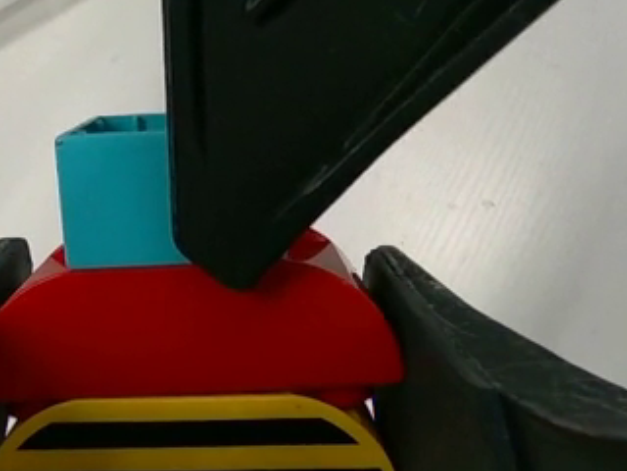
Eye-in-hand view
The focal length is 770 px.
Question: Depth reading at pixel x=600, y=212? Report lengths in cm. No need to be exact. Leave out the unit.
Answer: 35

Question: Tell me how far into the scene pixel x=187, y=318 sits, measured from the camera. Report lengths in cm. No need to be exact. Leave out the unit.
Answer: 11

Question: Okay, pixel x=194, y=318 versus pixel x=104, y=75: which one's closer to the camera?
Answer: pixel x=194, y=318

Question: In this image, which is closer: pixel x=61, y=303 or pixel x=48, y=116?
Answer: pixel x=61, y=303

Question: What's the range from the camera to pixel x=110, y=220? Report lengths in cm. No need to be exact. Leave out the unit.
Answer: 11

